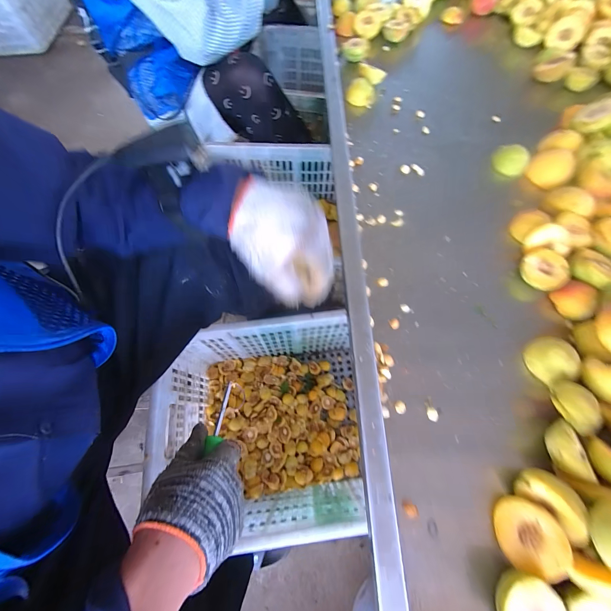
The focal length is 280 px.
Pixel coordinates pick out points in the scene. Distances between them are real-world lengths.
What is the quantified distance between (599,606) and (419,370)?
0.26 meters

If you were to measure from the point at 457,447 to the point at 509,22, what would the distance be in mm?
1021

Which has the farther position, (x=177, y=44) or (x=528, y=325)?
(x=177, y=44)

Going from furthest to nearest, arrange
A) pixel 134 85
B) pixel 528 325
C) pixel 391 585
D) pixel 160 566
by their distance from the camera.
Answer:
1. pixel 134 85
2. pixel 528 325
3. pixel 391 585
4. pixel 160 566

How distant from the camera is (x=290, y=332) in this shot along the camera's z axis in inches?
23.25

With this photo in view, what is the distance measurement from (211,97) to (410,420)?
34.15 inches

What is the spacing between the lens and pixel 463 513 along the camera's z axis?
1.036 ft

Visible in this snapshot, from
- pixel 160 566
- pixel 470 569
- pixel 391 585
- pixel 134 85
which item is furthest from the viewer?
pixel 134 85

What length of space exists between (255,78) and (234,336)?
60.2 centimetres

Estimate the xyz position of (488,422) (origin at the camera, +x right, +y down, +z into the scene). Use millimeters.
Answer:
(236, 151, 357)

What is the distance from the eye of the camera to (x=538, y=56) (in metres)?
0.65

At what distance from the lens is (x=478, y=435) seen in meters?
0.35

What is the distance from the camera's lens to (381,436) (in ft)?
0.99

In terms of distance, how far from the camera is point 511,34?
27.53 inches

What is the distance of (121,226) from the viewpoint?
0.948 feet

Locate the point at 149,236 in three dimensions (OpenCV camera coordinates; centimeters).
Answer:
(-17.2, -7.7, 30.5)

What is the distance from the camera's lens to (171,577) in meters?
0.22

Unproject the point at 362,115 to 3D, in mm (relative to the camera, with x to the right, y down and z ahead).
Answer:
(122, -407, 593)

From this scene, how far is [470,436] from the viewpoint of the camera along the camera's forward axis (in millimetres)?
349

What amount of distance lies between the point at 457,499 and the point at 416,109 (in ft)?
2.29

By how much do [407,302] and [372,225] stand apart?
0.494ft

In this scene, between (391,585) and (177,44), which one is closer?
(391,585)

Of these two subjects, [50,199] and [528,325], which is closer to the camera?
[50,199]
